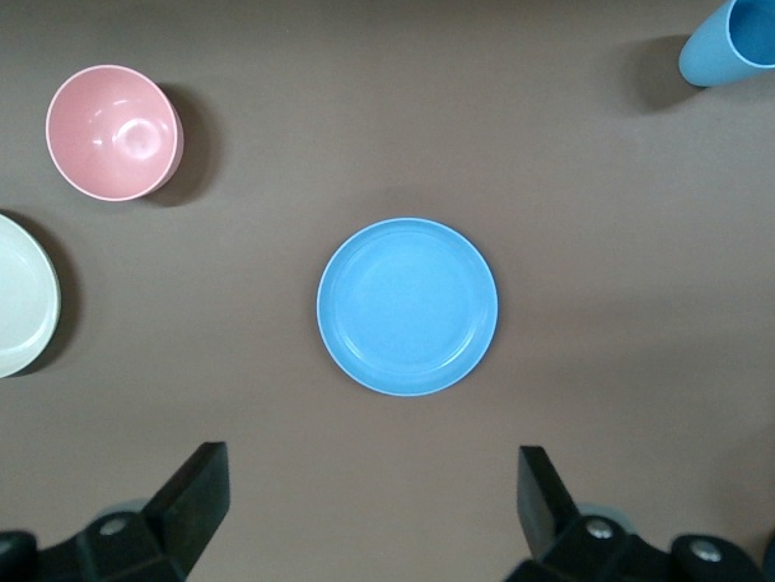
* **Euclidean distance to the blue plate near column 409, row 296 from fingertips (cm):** 40
